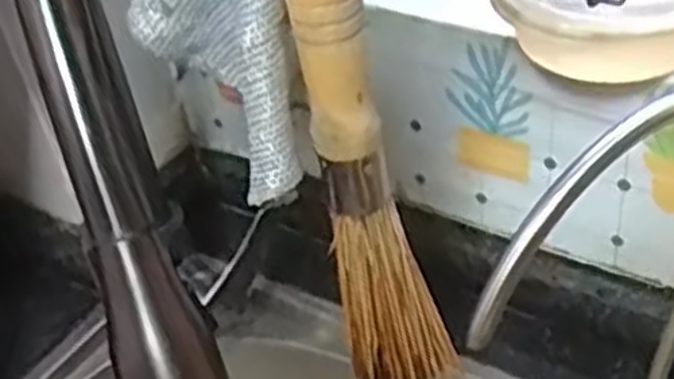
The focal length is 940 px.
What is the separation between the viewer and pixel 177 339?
0.419 m

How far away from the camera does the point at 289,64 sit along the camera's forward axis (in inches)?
14.85

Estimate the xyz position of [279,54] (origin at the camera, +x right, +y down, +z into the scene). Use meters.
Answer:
(-0.022, -0.051, 0.371)

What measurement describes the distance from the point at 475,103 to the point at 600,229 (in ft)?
0.385

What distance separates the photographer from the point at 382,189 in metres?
0.421

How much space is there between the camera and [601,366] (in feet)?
2.060

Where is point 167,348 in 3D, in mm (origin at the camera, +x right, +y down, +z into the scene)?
(-75, 71, 418)

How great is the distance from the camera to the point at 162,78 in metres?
0.759

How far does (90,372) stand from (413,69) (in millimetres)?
325

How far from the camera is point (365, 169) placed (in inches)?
16.09

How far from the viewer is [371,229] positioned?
0.429 metres

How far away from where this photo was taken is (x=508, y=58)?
1.862ft

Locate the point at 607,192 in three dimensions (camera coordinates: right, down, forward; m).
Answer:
(0.171, 0.002, 0.586)

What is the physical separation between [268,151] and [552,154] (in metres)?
0.274

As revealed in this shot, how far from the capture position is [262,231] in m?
0.669

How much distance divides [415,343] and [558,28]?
7.17 inches
